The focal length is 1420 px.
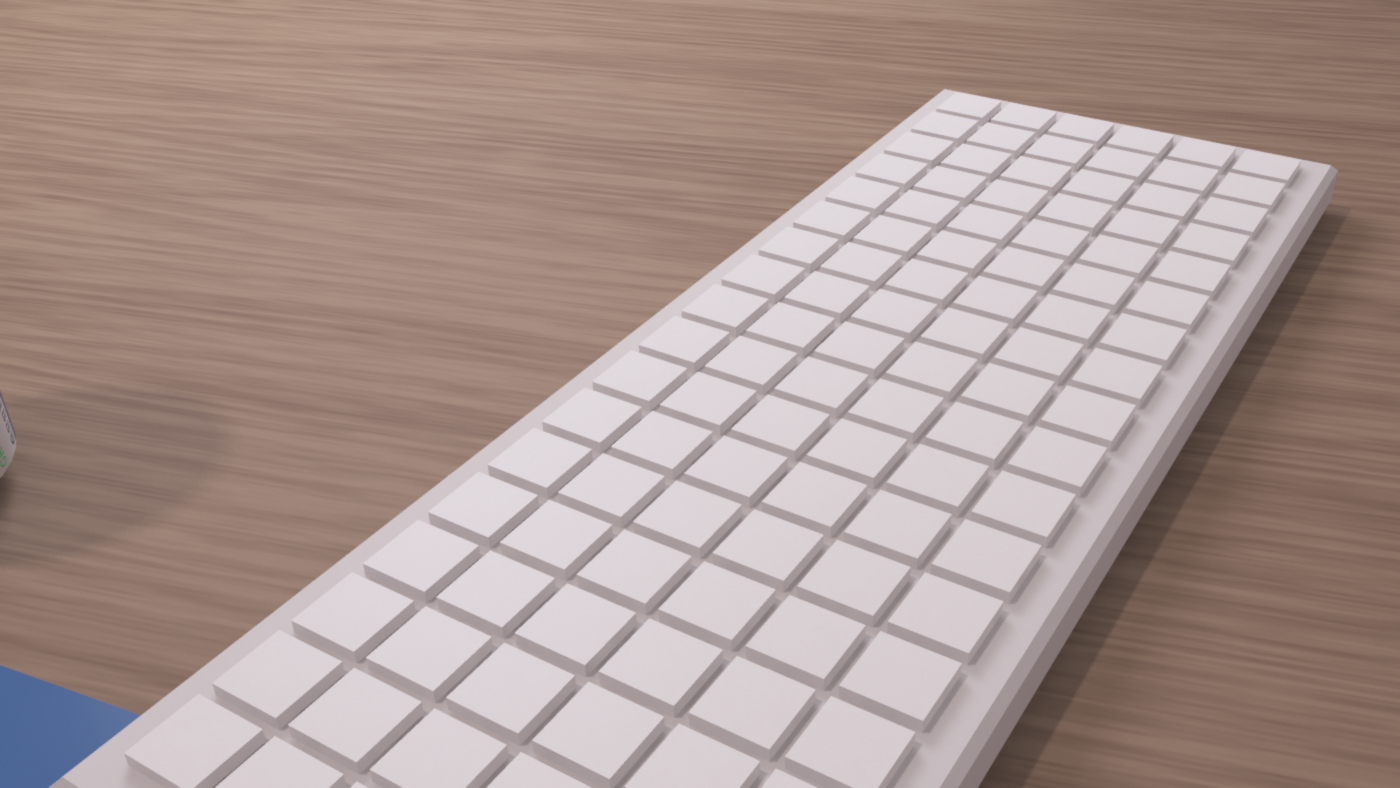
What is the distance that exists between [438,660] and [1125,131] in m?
0.291

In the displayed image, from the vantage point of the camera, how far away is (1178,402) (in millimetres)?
323

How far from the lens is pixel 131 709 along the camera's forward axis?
0.895 feet

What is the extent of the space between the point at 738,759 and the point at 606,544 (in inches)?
2.56

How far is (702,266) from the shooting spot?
0.416 m

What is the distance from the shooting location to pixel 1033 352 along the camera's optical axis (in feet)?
1.105

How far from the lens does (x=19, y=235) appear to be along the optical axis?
444 millimetres

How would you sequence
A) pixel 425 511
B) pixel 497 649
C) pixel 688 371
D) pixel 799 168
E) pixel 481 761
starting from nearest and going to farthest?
pixel 481 761, pixel 497 649, pixel 425 511, pixel 688 371, pixel 799 168

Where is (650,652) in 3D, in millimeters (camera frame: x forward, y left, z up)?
(255, 9, -47)

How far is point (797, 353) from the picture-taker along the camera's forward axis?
34.3 cm

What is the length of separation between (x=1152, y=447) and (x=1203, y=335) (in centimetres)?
5.2

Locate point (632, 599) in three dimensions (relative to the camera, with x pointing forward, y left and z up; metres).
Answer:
(0.268, 0.013, -0.039)

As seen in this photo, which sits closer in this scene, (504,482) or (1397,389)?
(504,482)

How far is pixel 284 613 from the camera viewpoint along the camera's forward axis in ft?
0.888

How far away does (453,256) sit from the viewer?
16.75 inches

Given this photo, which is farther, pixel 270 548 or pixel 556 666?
pixel 270 548

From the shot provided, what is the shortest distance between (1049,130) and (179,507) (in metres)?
0.281

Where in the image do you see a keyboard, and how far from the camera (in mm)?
(787, 493), 293 mm
